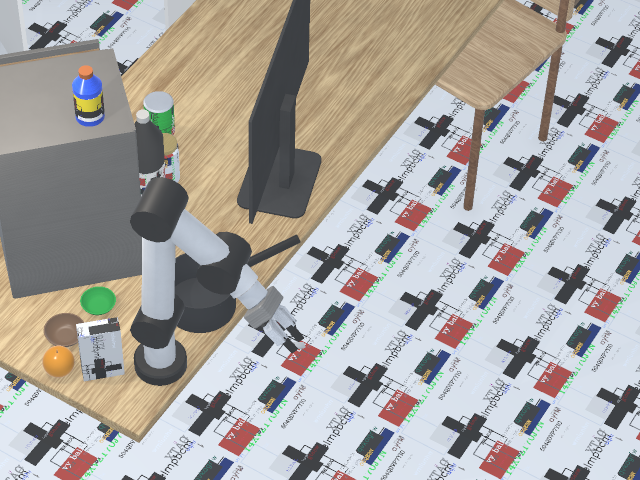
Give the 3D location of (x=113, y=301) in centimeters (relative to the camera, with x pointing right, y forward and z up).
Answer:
(-47.7, 441.4, -14.2)

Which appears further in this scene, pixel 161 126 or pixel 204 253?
pixel 161 126

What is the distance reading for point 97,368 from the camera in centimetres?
425.9

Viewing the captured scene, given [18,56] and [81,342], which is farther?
[18,56]

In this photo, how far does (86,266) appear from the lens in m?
4.412

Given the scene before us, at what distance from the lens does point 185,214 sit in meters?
3.912

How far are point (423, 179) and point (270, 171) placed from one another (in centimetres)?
136.2

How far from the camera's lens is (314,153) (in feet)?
15.539

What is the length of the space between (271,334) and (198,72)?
110.2 cm

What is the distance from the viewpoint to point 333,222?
5675 millimetres

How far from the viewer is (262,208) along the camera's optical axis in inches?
181.72

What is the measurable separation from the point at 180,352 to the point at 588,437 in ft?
4.615

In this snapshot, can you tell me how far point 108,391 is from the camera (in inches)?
168.05

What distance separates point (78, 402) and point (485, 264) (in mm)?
1706

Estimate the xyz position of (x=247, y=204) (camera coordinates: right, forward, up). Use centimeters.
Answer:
(-17.5, 462.3, 8.6)

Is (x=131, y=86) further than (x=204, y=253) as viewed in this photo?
Yes

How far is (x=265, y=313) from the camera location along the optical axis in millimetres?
4026
